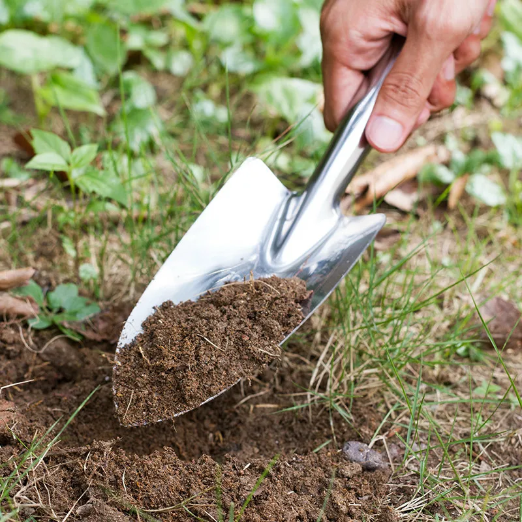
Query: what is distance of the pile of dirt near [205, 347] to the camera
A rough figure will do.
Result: 436 millimeters
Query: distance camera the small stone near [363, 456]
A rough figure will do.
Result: 443 millimeters
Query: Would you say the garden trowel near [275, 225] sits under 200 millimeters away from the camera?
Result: No
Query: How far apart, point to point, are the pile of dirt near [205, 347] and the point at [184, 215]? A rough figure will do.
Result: 124 millimeters
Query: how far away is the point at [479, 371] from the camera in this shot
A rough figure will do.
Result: 508 millimeters
